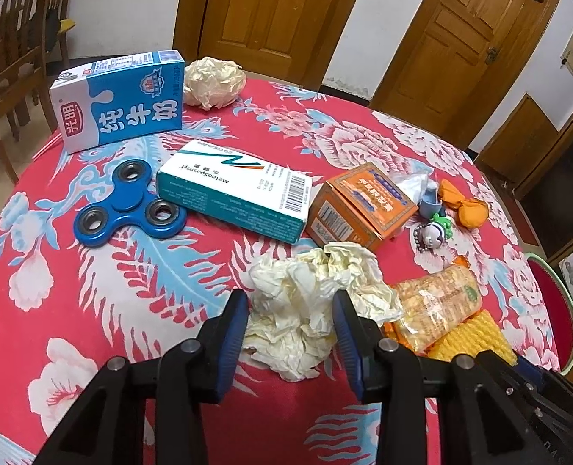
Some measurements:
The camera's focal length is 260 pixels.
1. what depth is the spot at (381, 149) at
10.5 inches from the camera.
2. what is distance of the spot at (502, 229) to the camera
Somewhere near 10.4 inches.
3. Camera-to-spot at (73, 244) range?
Approximately 4.6 inches.
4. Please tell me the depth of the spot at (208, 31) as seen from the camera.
The depth is 52.5 inches.
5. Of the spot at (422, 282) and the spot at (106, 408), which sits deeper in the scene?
The spot at (422, 282).
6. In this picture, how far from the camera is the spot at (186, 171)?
5.4 inches or so.
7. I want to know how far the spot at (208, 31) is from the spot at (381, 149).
It's about 70.6 inches.
